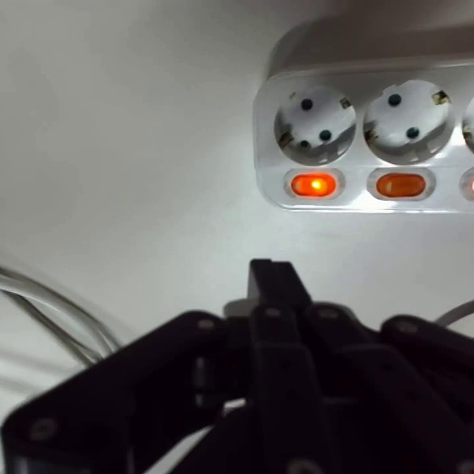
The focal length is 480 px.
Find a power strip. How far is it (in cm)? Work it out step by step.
Pixel: (466, 135)
Edges: (429, 67), (429, 212)
Span in pixels = 212 - 67 = 145 px
Physical span ≈ 6.9 cm
Depth = focal length × physical span / span in pixels = 480 × 6.9 / 145 = 22.8 cm
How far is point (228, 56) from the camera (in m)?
0.273
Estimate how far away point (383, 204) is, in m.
0.247
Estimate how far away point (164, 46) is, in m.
0.279
